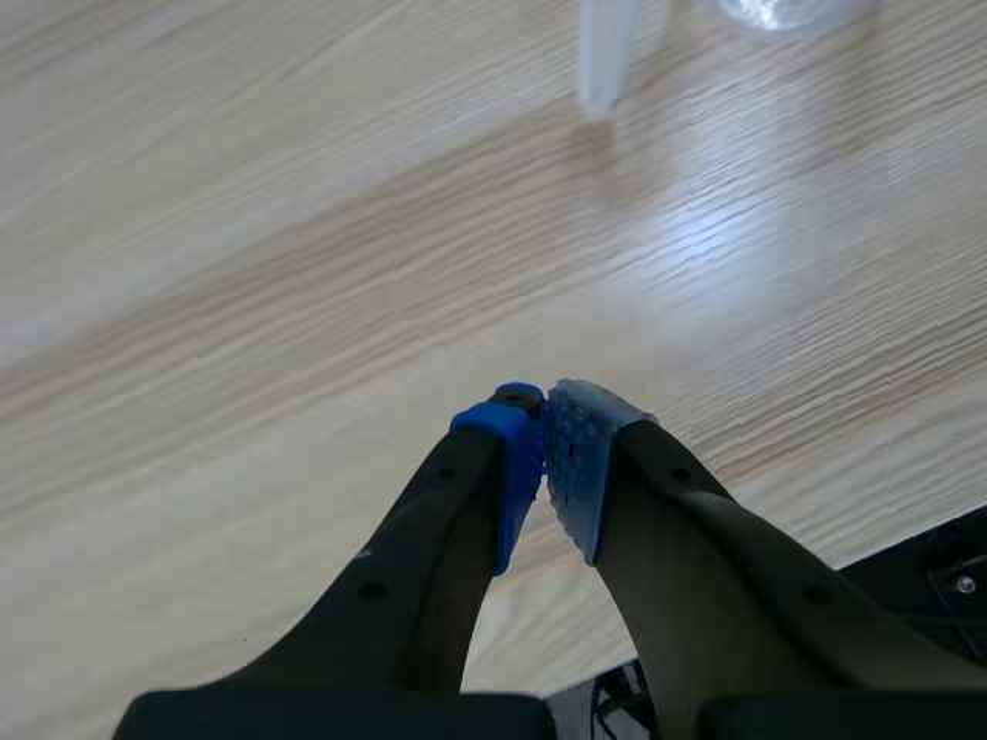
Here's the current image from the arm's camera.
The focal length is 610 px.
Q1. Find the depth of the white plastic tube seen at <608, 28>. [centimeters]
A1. ~25.0 centimeters

